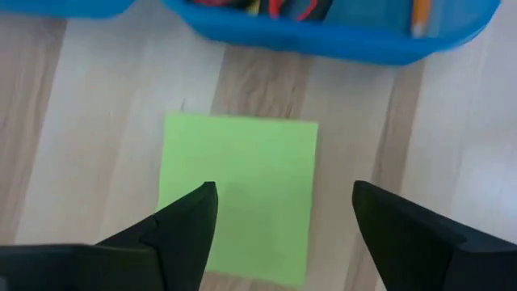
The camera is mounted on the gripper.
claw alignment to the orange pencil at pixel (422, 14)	right 3 inches / up 3 inches
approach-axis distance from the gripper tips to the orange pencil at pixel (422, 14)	2 inches
